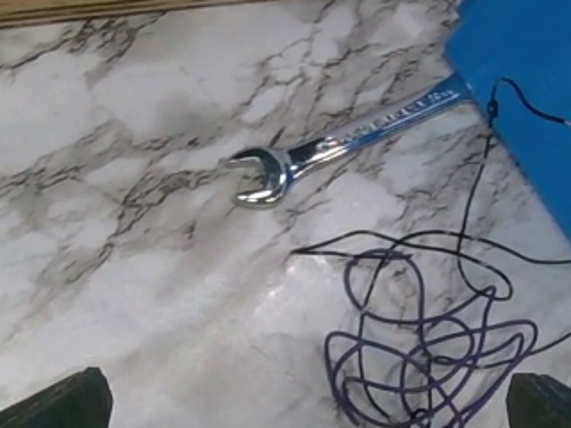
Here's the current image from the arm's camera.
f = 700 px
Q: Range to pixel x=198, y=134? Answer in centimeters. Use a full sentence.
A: Along the camera's viewing axis, pixel x=198, y=134 is 28.5 centimeters out.
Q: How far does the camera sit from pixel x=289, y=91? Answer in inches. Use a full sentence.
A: The z-distance from the camera to pixel x=289, y=91 is 11.8 inches.
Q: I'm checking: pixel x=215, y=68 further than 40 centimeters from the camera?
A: No.
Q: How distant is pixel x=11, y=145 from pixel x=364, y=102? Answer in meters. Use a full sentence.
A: Pixel x=364, y=102 and pixel x=11, y=145 are 0.142 meters apart.
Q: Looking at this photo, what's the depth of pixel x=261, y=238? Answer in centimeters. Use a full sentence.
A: In this image, the depth of pixel x=261, y=238 is roughly 27.6 centimeters.
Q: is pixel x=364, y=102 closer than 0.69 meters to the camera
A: Yes.
